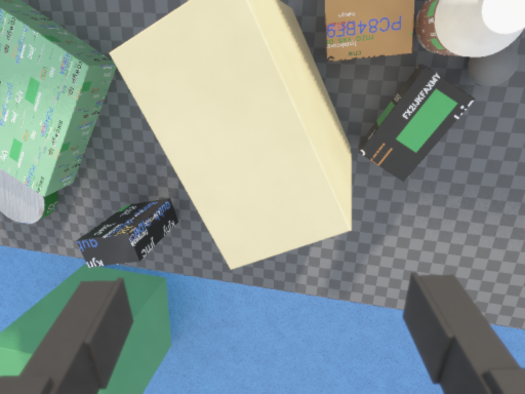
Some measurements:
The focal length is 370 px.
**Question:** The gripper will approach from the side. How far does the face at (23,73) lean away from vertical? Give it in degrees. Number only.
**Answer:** 90

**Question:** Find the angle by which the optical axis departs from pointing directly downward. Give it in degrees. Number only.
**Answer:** 25

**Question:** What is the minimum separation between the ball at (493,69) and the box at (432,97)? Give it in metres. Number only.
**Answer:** 0.012

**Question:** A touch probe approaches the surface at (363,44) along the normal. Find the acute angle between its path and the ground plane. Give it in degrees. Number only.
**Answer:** 90

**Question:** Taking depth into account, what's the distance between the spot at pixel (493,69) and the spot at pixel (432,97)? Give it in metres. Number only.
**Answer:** 0.053

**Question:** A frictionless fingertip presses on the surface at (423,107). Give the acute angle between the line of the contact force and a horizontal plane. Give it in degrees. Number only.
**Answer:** 90

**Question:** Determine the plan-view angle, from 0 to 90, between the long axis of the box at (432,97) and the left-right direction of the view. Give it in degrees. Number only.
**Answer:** 59

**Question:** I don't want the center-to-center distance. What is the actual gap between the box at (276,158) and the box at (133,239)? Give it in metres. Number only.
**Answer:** 0.151

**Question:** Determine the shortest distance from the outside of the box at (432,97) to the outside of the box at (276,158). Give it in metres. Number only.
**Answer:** 0.009

